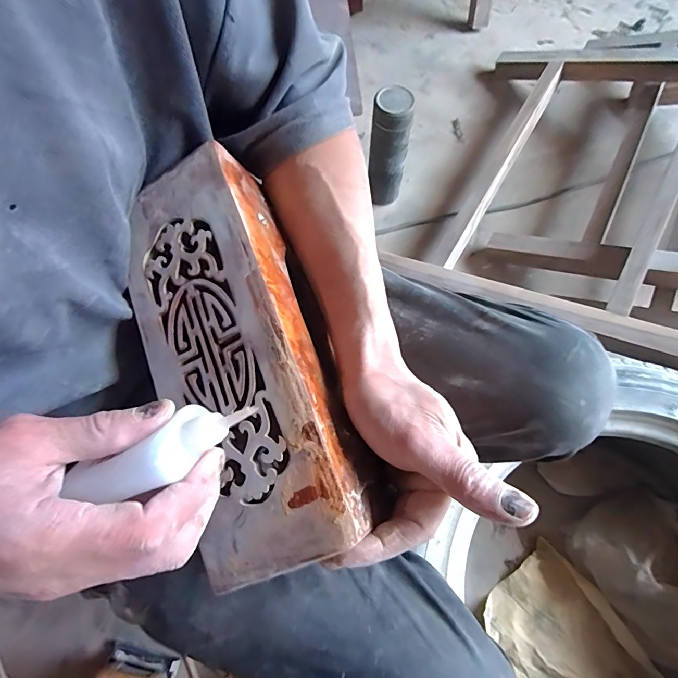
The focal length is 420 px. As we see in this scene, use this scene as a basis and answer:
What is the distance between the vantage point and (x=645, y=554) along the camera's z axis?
56.2 cm

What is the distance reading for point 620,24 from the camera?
1.095m

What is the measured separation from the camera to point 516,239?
30.65 inches

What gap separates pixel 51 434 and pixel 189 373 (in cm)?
7.9

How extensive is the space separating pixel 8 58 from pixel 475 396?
303mm

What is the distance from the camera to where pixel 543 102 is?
0.893 metres

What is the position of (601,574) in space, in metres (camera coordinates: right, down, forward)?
(0.381, 0.343, 0.583)

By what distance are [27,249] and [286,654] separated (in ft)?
0.937

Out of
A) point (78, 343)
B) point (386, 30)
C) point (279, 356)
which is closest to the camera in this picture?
point (279, 356)

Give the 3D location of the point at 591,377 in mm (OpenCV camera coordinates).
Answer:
(166, 26, 271)

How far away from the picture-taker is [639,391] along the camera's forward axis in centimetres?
52.0

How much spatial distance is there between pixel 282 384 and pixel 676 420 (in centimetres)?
54.2

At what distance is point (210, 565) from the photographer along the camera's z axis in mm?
225

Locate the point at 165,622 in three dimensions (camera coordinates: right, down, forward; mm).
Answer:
(-124, 203, 286)

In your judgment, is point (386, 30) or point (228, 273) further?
point (386, 30)

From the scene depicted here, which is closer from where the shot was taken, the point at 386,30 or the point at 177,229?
the point at 177,229

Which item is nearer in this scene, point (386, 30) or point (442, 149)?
point (442, 149)

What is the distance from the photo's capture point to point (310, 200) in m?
0.296

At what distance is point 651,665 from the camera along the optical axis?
1.831ft

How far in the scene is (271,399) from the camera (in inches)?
9.06

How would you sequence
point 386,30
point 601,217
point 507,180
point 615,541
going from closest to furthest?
1. point 615,541
2. point 601,217
3. point 507,180
4. point 386,30

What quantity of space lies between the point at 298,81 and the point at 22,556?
12.51 inches

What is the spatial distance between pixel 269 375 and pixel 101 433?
86mm
